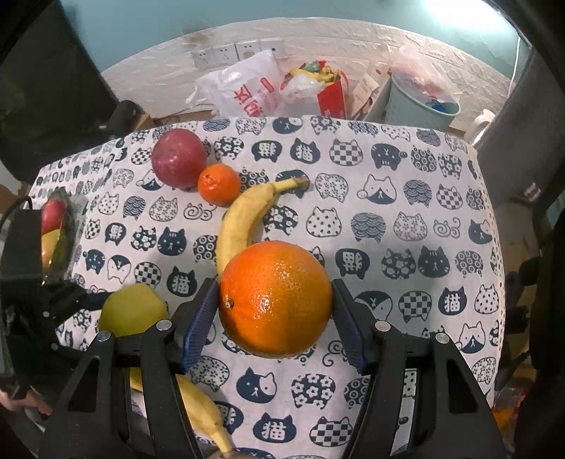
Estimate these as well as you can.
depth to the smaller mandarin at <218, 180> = 22 centimeters.
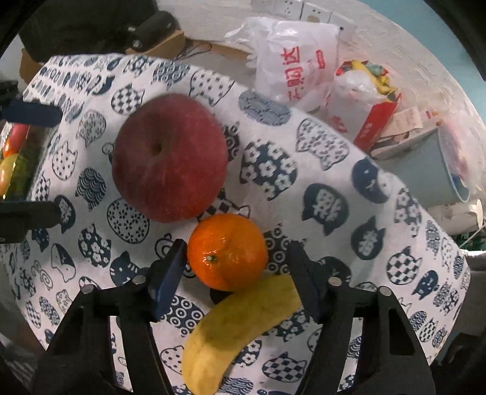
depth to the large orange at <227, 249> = 9 centimeters.
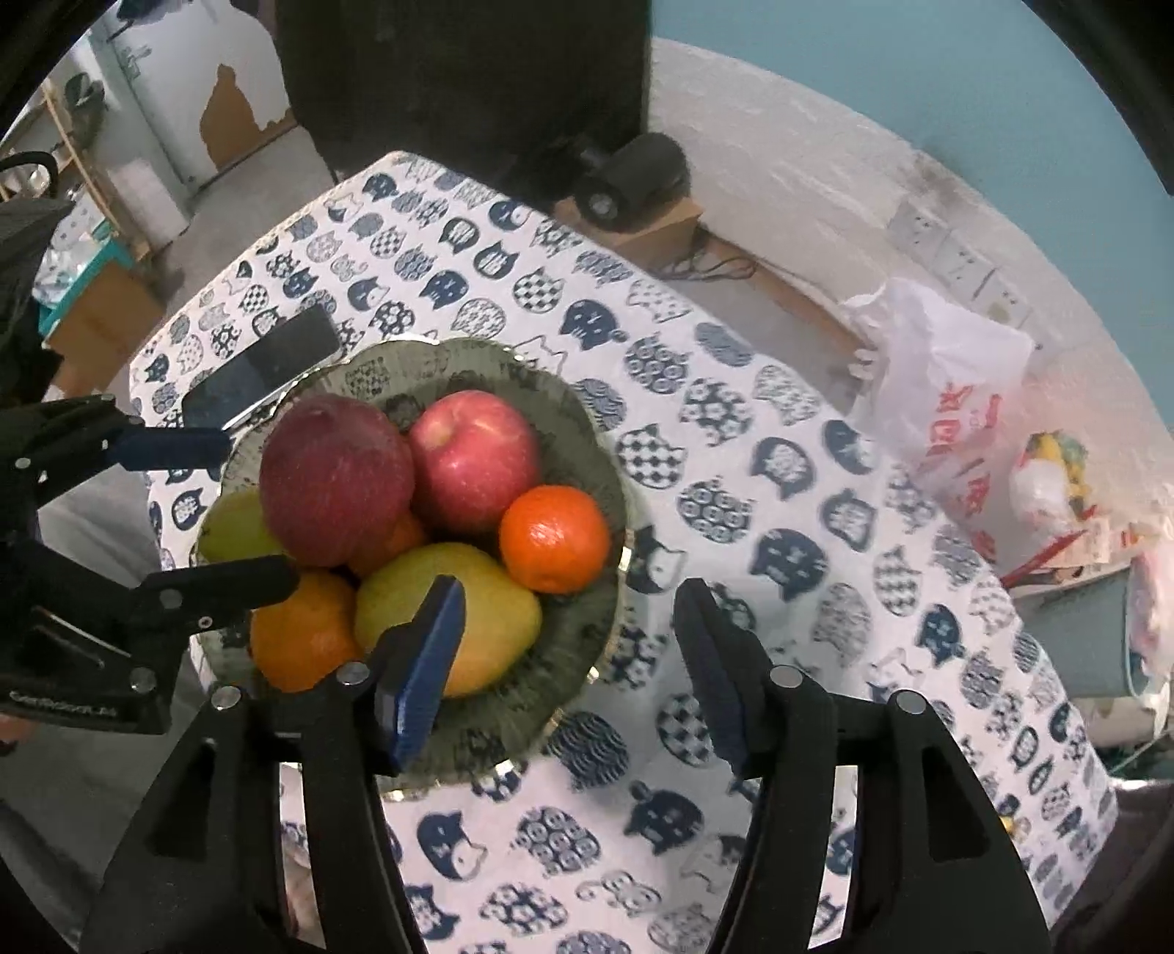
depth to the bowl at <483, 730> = 20 centimeters.
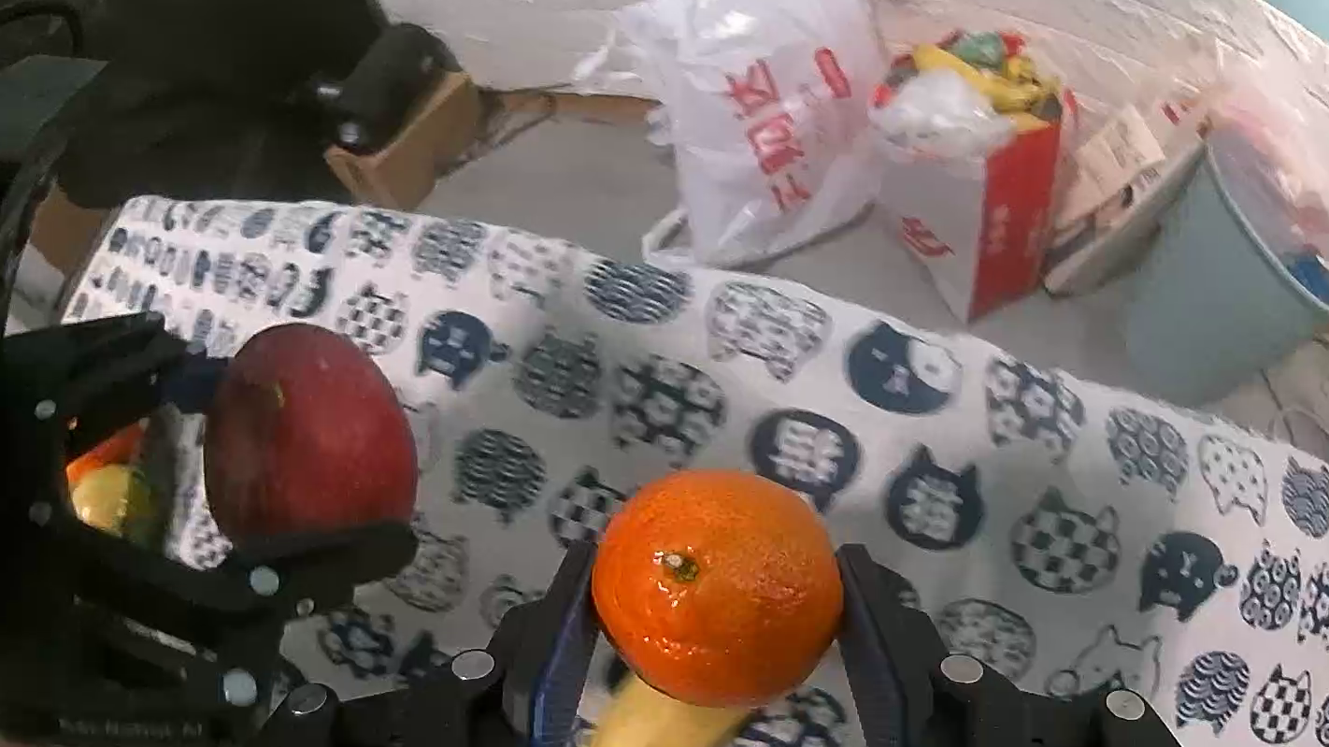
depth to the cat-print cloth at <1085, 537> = 16 centimeters.
